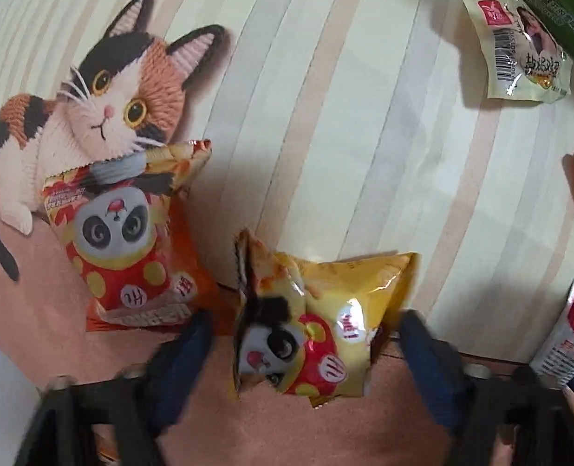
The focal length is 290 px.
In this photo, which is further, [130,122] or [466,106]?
[130,122]

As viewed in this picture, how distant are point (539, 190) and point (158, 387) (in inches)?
7.16

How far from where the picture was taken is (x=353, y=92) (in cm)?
10.6

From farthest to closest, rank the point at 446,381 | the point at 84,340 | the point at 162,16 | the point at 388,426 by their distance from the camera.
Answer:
the point at 84,340
the point at 388,426
the point at 162,16
the point at 446,381

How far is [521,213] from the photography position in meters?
0.105

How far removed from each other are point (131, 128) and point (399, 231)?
0.141 meters

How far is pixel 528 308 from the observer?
114mm

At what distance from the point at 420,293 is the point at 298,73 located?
11.3cm

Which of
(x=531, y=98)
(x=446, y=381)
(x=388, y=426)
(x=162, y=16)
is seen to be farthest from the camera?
(x=388, y=426)

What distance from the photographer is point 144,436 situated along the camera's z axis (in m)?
0.049

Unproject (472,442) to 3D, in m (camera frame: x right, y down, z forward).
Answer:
(0.042, 0.049, 0.041)

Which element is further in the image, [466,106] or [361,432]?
[361,432]

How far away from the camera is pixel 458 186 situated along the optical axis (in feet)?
0.353

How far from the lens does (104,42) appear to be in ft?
0.379

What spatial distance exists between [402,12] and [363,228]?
0.105 meters

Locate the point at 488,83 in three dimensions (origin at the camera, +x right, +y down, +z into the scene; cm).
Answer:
(9.3, -7.1, 9.4)

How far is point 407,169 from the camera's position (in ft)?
0.360

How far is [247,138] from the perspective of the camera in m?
0.116

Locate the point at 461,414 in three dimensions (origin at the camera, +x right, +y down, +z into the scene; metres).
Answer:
(0.048, 0.051, 0.056)

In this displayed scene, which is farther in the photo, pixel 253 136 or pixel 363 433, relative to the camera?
pixel 363 433

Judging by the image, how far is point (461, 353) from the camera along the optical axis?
0.125m

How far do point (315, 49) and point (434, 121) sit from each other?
0.061 meters

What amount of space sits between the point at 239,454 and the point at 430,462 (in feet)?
0.497
